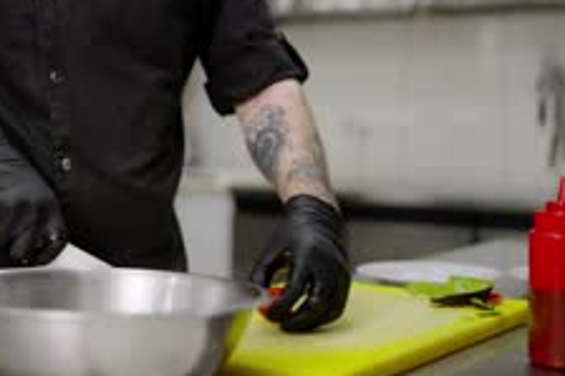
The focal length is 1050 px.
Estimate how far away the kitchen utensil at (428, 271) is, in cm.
164.4
